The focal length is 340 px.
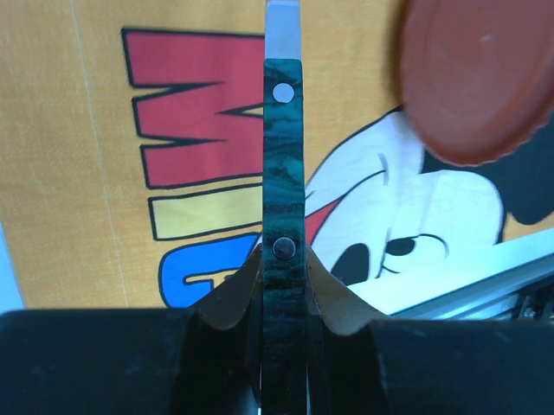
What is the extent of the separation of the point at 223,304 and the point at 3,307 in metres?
0.162

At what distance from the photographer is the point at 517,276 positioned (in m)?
0.397

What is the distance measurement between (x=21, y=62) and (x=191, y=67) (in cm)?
6.8

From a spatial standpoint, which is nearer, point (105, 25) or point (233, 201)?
point (105, 25)

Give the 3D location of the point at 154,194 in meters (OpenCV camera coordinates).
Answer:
(-0.068, -0.007, 0.180)

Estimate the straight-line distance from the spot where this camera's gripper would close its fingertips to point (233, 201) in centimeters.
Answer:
6.3

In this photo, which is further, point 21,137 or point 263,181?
point 21,137

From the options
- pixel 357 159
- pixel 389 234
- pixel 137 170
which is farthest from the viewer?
pixel 389 234

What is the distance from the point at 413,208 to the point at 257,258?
184mm

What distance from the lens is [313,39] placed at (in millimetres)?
179

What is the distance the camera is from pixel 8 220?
15.7 cm

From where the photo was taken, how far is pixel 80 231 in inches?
6.79

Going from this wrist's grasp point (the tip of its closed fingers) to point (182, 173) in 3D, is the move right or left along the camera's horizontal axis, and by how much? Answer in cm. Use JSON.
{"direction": "left", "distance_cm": 5.4}

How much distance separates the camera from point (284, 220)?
0.098 m

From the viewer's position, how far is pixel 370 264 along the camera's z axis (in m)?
0.275

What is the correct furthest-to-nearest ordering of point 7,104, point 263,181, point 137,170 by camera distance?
point 137,170 > point 7,104 > point 263,181

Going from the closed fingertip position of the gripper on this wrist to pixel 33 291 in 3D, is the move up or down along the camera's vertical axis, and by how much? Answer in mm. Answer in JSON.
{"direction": "down", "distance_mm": 25}

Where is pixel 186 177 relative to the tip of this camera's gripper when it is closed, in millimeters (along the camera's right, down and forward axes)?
(-52, -36, 33)

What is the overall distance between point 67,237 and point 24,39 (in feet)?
0.299

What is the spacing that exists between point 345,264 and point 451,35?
0.562 feet

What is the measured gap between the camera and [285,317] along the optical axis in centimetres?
9.3

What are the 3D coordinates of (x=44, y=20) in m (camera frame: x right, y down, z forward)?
(-0.094, -0.075, 0.133)

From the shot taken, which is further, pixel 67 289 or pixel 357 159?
pixel 357 159

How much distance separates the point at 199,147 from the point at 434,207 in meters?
0.198

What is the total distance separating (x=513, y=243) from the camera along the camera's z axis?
359 millimetres

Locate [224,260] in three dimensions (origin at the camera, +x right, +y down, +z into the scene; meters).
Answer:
(-0.036, 0.034, 0.216)

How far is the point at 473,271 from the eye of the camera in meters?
0.350
